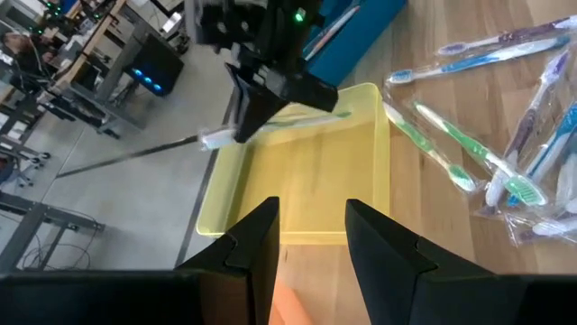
The straight-line distance between the gripper tips and the green toothbrush at pixel column 519, row 185 is 24.5 cm.
To bring the tool in line with the yellow bin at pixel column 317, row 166, nudge it right.
